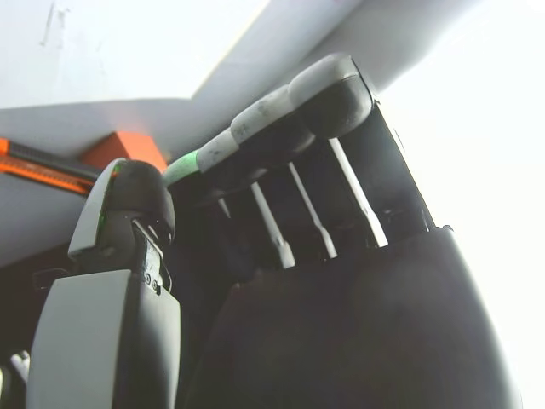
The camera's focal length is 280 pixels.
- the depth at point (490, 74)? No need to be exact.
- ~28 cm
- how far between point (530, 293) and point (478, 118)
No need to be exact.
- ~22 cm
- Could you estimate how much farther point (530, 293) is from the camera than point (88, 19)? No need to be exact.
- ~18 cm
